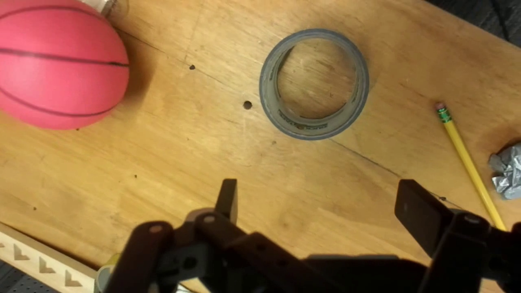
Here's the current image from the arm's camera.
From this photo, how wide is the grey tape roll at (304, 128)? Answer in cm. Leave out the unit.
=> 9
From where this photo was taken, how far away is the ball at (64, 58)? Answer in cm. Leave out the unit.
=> 24
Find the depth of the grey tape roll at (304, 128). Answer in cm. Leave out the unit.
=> 27
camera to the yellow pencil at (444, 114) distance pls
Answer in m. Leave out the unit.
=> 0.27
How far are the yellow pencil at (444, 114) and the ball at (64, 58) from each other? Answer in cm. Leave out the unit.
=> 33
